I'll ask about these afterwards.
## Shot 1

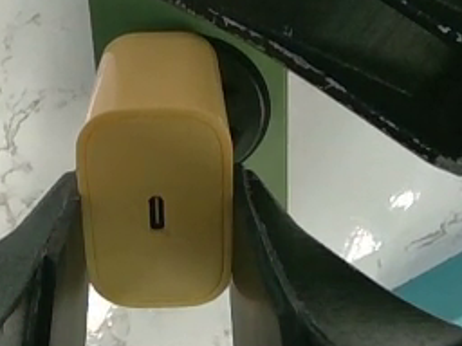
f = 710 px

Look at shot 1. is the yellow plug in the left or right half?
left
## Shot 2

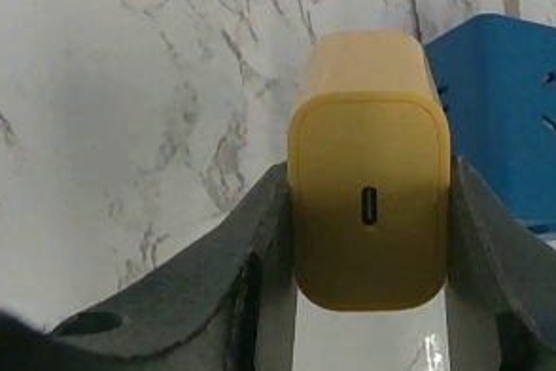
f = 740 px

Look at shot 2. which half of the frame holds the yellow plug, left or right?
right
